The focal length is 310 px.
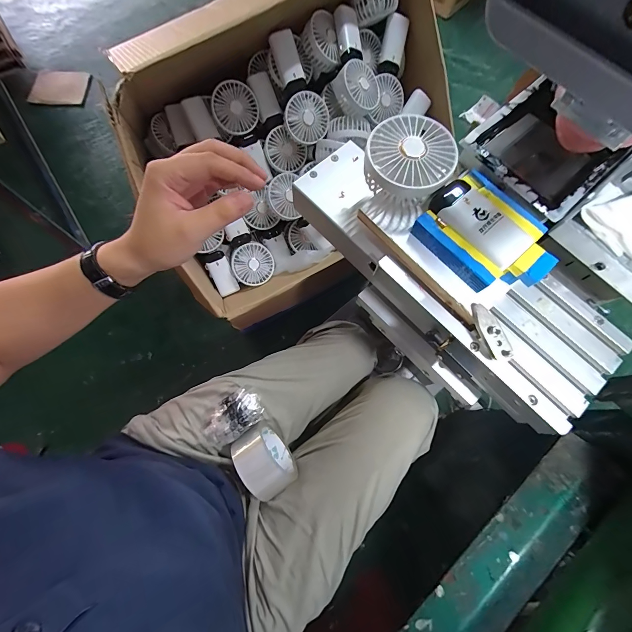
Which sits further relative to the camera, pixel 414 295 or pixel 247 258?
pixel 247 258

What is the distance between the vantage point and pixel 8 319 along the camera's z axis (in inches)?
12.41

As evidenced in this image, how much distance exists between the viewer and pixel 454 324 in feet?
1.05

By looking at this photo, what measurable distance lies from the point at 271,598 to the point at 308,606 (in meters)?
0.05

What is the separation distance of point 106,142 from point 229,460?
1.56 meters

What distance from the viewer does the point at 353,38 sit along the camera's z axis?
0.58m

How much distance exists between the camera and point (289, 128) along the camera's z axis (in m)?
0.63

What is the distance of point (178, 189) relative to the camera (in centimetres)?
27.9

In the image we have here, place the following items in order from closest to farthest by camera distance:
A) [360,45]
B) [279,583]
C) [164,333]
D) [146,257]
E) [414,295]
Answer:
[146,257] < [414,295] < [279,583] < [360,45] < [164,333]

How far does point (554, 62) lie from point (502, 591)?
596mm

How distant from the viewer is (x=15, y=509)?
0.21 m

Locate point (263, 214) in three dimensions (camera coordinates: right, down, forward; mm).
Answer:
(-111, -218, 670)

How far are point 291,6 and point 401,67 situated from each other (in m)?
0.25

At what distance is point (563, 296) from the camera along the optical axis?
1.087 feet

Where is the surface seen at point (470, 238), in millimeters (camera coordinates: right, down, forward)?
(144, -72, 293)

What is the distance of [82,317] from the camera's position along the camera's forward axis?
1.133 ft

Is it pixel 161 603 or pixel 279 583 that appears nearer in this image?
pixel 161 603

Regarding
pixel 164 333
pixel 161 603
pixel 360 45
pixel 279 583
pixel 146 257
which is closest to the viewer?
pixel 161 603

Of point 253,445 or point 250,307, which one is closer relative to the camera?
point 253,445

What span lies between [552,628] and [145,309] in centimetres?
124.6

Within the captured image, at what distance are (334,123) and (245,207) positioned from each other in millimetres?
437

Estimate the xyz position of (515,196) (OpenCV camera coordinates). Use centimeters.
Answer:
(20.3, -12.1, 31.9)

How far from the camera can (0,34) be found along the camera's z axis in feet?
4.03
